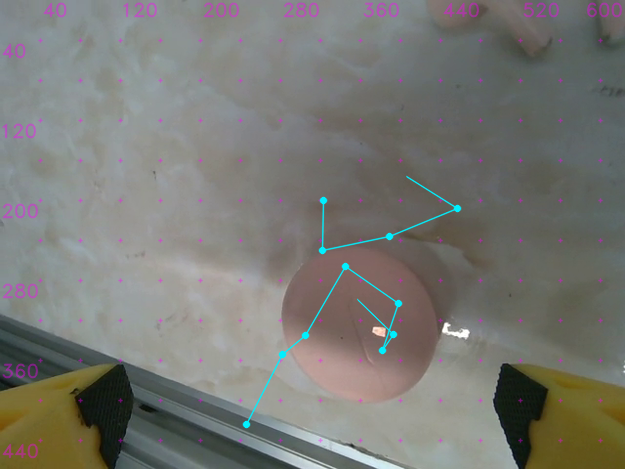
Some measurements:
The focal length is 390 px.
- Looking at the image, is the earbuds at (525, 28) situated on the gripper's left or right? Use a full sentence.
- To line up with the earbuds at (525, 28), the gripper must shift right.
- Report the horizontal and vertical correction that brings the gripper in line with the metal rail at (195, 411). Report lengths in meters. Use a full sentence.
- The alignment correction needed for the metal rail at (195, 411) in the gripper's frame is 0.055 m to the left and 0.079 m down.
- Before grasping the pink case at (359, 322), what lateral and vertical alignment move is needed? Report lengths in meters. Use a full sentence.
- The end effector points straight at the pink case at (359, 322) after shifting 0.013 m to the right and 0.000 m up.
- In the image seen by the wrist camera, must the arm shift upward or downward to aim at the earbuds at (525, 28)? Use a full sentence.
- Per the wrist feed, pointing the jaws at the earbuds at (525, 28) needs a move up.
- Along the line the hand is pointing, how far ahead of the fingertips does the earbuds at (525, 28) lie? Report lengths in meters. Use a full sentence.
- In the gripper's forward direction, the gap from the tips to the earbuds at (525, 28) measures 0.038 m.
